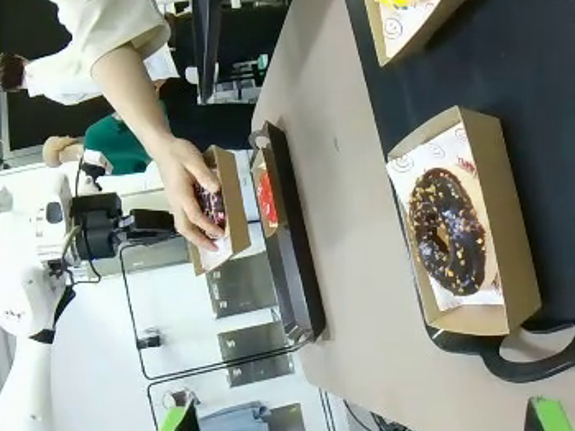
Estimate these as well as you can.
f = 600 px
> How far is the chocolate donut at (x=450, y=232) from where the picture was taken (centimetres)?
39.6 centimetres
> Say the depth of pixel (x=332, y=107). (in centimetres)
72.5 centimetres
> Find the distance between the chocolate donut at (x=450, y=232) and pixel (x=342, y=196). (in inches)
14.1 inches
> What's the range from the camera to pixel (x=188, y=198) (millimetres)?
756 millimetres
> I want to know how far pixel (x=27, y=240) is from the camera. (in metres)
0.757 metres
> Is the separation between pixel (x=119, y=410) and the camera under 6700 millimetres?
yes
